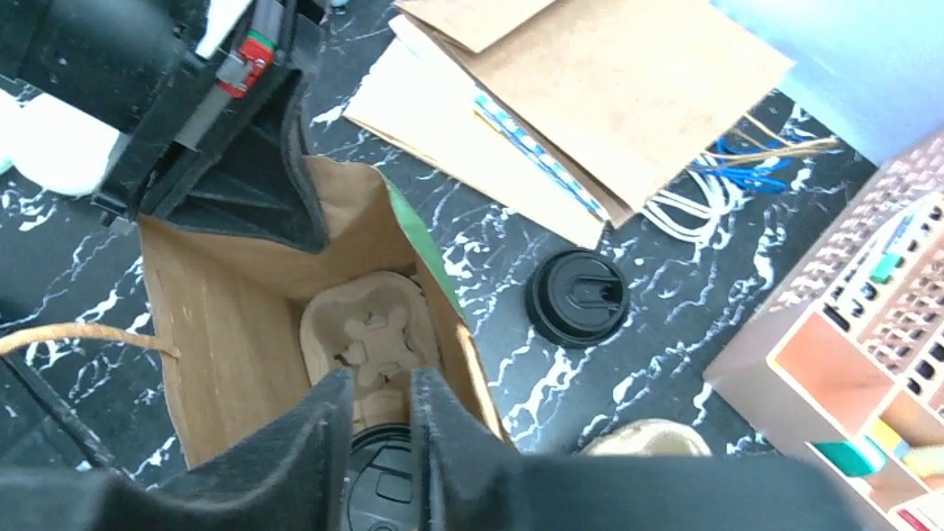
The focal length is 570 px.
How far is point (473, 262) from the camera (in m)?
0.517
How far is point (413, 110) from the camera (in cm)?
54.3
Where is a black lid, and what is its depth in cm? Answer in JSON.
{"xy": [578, 291], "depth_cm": 48.8}
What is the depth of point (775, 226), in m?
0.544
